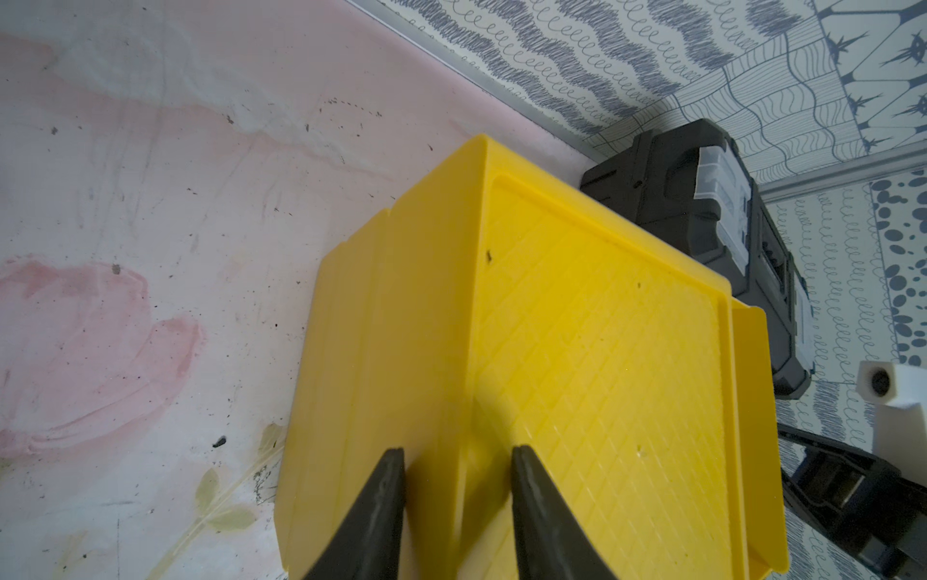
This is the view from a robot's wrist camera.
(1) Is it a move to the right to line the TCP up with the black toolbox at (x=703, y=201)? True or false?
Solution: True.
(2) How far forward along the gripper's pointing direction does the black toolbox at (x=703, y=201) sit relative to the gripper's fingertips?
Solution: 0.269 m.
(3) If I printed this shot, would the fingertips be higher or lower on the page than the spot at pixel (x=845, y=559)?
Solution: Higher.
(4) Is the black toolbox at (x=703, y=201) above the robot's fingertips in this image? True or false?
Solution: True.
